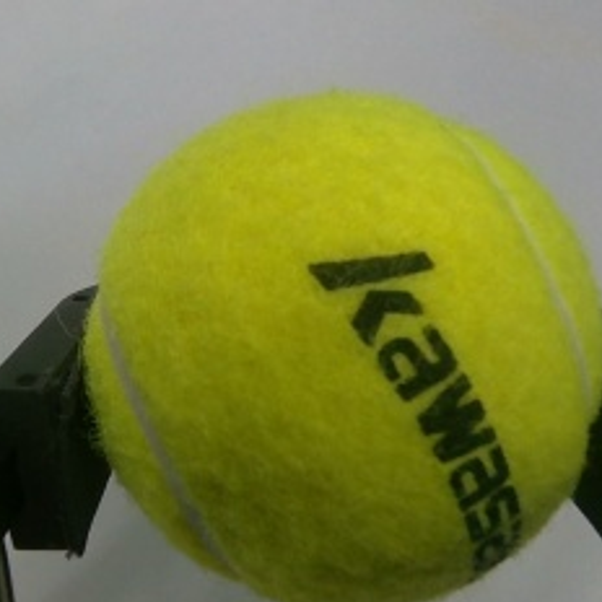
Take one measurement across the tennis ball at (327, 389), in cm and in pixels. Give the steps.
Physical size ≈ 4.7 cm
Opposite edges: (234, 576), (459, 126)
Size in the image = √((459 - 234)² + (576 - 126)²) = 503 px
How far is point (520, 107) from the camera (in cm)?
23.8
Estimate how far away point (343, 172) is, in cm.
4.4
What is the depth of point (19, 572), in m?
0.134
